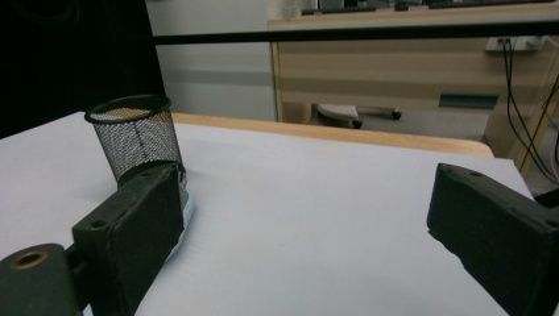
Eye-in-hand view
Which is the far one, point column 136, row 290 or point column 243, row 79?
point column 243, row 79

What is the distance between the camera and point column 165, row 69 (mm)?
1767 mm

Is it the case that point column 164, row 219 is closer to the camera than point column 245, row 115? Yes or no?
yes

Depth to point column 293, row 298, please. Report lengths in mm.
206 mm

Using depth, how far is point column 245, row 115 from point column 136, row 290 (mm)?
1658 mm

